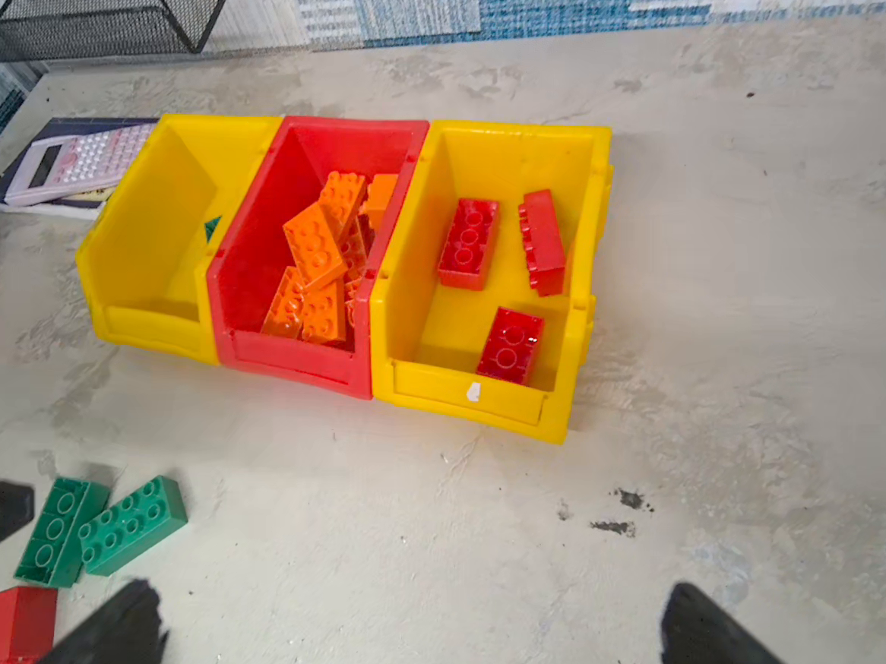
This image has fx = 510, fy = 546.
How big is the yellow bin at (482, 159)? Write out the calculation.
Real size ≈ 18.0 cm
Edges: (457, 416), (527, 125)
Apparent size = √((527 - 457)² + (416 - 125)²) = 299 px
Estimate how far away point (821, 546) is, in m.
0.266
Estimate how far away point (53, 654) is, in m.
0.075
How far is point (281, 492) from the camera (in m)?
0.346
